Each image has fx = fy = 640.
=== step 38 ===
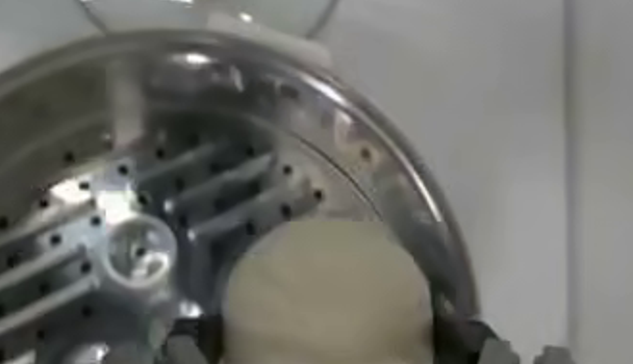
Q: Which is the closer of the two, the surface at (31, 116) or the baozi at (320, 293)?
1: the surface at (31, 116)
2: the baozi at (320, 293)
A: 2
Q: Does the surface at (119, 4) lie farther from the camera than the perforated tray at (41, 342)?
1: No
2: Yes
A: 2
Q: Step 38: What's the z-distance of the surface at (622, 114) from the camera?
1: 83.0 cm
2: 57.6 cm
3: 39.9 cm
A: 2
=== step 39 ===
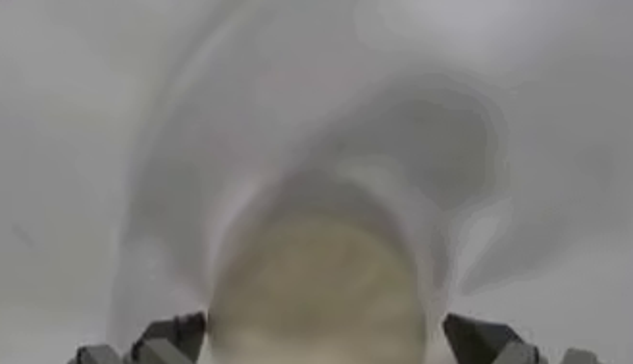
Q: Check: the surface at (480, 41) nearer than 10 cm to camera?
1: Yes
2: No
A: 2
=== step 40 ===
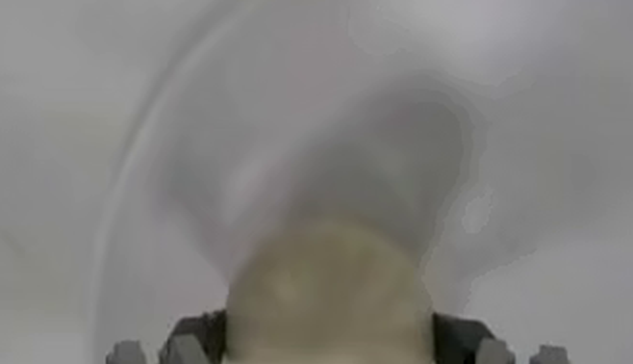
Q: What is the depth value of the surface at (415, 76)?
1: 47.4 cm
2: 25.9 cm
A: 2
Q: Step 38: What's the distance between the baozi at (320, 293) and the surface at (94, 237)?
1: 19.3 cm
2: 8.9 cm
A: 1
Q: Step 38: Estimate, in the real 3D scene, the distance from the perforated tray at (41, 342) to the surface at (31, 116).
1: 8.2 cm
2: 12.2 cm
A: 2
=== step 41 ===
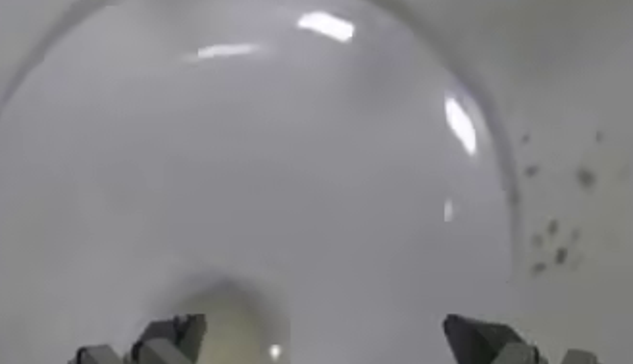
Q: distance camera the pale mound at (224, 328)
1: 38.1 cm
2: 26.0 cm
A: 1
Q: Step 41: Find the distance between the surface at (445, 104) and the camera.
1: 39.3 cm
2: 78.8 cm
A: 1
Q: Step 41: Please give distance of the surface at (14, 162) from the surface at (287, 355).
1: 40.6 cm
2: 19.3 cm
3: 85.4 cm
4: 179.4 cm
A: 2
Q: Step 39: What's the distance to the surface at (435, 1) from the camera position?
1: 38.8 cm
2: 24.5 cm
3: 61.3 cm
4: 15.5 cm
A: 2
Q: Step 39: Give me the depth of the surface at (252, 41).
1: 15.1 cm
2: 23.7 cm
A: 2
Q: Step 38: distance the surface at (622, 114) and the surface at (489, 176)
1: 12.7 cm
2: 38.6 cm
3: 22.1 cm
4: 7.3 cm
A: 1
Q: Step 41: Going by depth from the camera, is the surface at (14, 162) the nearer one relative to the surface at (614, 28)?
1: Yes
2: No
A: 1
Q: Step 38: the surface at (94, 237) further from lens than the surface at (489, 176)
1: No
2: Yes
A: 1
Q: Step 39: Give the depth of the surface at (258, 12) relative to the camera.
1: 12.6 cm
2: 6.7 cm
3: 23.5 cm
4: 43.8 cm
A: 3
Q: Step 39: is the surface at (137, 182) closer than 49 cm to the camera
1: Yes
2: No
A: 1
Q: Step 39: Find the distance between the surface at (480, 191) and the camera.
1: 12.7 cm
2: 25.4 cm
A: 2
